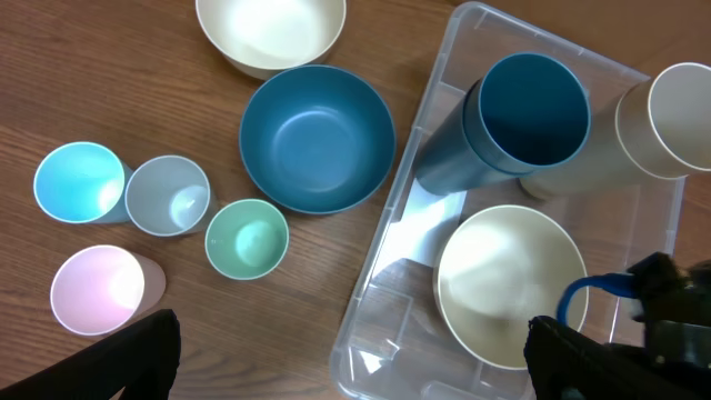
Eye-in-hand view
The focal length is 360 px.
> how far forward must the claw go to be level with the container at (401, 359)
226 millimeters
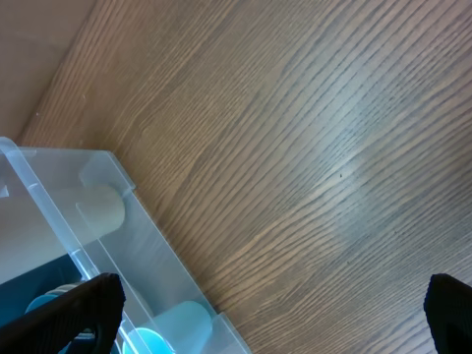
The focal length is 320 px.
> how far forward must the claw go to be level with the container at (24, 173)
211 millimeters
